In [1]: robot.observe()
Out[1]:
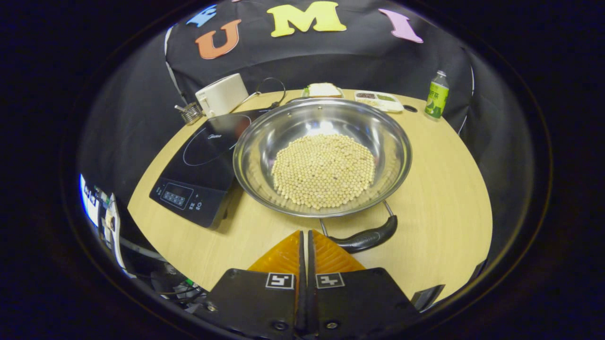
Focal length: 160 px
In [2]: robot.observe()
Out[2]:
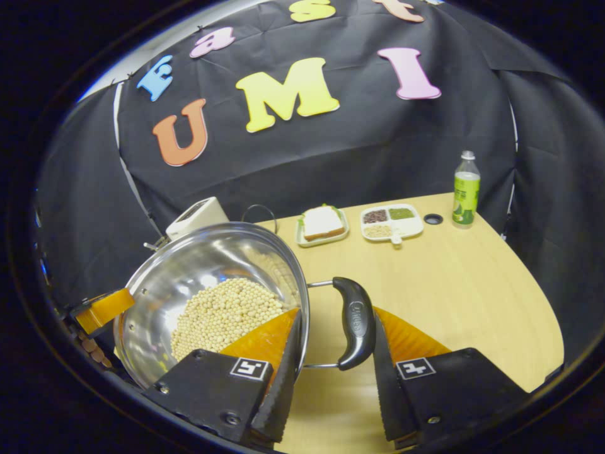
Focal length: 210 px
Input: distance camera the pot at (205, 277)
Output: Approx. 25.6 cm
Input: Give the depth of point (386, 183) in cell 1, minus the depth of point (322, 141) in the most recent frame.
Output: -49.5 cm
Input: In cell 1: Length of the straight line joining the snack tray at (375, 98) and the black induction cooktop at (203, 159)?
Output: Approx. 55.5 cm
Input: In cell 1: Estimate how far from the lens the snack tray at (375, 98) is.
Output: Approx. 43.1 cm
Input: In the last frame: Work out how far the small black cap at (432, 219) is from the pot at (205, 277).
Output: Approx. 54.6 cm
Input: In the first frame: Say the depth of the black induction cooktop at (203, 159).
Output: Approx. 26.9 cm
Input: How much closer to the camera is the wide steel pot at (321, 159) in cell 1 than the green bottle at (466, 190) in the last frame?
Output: 6.5 cm
